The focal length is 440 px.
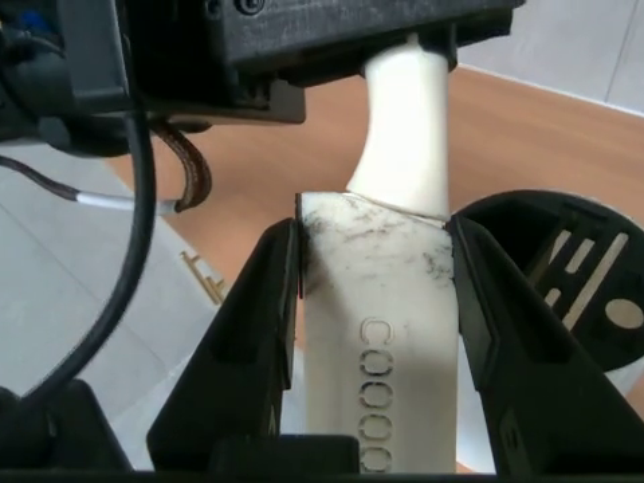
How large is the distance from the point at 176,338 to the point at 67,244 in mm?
470

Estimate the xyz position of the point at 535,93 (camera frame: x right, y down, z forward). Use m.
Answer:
(0.359, -0.249, 0.710)

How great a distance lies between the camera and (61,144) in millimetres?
196

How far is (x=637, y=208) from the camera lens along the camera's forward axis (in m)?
0.504

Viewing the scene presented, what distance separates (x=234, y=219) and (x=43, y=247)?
58.6cm

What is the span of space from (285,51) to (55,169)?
3.177 ft

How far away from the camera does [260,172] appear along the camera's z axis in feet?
2.474

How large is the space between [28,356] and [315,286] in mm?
1231

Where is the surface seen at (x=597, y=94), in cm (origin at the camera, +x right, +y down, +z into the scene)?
(42.3, -22.6, 64.3)

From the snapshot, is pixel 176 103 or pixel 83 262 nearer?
pixel 176 103

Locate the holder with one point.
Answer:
[585,269]

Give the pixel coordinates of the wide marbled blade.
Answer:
[376,334]

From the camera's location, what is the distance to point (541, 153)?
60.8 centimetres

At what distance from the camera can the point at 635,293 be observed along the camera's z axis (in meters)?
0.275

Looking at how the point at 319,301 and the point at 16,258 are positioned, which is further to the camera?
the point at 16,258

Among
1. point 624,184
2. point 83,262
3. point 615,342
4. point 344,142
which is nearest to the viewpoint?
point 615,342

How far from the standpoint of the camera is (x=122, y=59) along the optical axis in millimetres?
132

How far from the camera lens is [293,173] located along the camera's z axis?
2.392 feet

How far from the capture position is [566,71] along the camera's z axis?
66.1 cm
